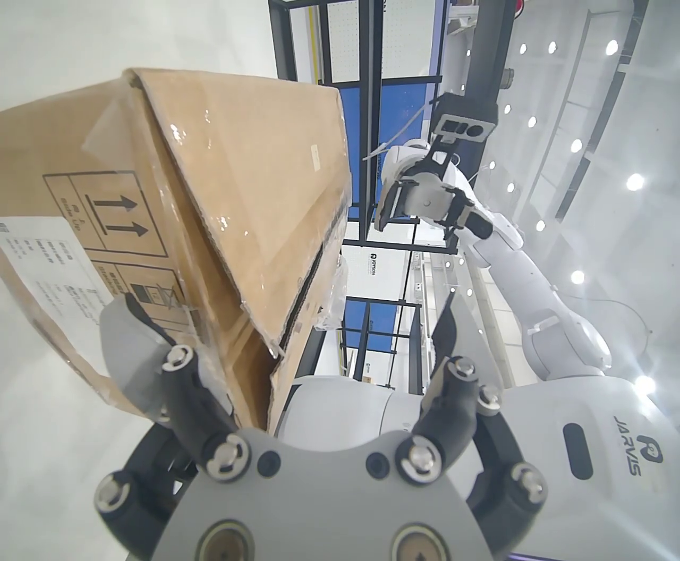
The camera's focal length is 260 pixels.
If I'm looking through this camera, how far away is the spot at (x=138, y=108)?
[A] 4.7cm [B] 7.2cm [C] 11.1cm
[B] 7.2cm
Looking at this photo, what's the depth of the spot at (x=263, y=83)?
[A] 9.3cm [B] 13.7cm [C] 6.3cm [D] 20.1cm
[B] 13.7cm
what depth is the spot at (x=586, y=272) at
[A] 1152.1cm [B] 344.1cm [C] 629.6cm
[B] 344.1cm
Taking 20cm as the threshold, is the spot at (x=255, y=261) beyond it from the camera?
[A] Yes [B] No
[B] No
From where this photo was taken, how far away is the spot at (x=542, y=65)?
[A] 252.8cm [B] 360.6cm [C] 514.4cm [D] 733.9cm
[B] 360.6cm
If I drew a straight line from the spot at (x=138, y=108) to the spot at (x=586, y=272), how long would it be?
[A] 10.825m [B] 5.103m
[B] 5.103m
